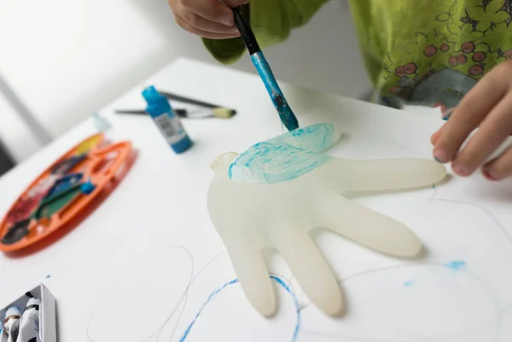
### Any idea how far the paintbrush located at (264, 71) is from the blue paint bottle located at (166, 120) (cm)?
10.4

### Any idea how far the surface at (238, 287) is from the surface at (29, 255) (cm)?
20.6

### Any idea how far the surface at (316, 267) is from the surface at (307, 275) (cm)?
0.7

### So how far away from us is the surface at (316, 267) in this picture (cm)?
34.9

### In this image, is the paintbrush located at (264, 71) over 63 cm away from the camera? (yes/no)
No.

